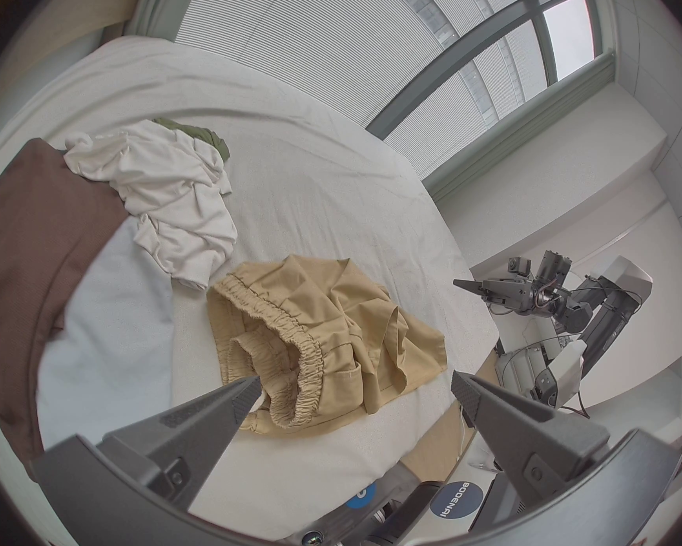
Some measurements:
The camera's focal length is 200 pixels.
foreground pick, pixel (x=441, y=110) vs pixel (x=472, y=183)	Pixel (x=441, y=110).
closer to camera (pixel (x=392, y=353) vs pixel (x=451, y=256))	Pixel (x=392, y=353).
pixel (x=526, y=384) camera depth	152.6 centimetres.
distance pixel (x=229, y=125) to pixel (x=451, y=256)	100.6 centimetres.
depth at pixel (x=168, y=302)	18.9 centimetres.
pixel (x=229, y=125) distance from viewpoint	38.1 centimetres.
